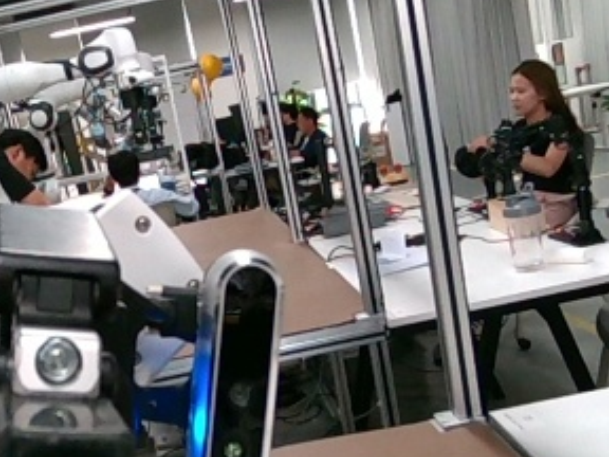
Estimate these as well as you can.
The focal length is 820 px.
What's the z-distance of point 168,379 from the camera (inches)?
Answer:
About 8.6 inches.
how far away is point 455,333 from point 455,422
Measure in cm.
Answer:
About 14.7 centimetres, straight-line.
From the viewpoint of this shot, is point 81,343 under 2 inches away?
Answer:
No
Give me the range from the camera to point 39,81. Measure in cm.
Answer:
Somewhere near 240.0 centimetres.
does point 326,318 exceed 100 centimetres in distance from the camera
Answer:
Yes
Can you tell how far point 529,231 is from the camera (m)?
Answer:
Approximately 2.296 metres.
